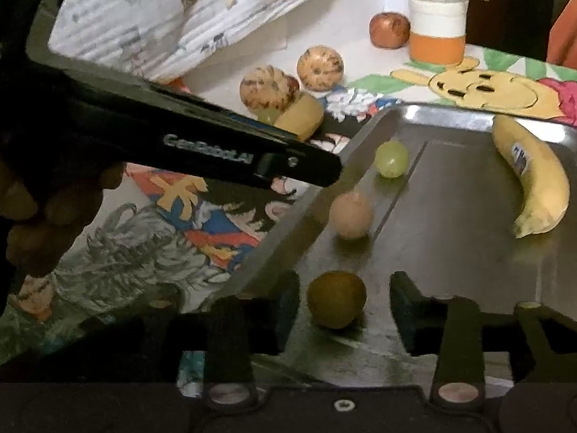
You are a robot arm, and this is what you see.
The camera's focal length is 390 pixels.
Q1. If the camera had to face the green grape at (391, 157) squarely, which way would it rotate, right or left?
A1. right

Q2. Would pulling the banana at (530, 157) to the right bring it closer to the centre of the photo?
A2. no

Q3. Hit the banana sideways toward the nearest side edge of the frame. Which way is that, left or right?
A3. right

Q4. Does the right side of the frame lie nearer to the metal tray at (443, 221) than the left side does?
A4. yes

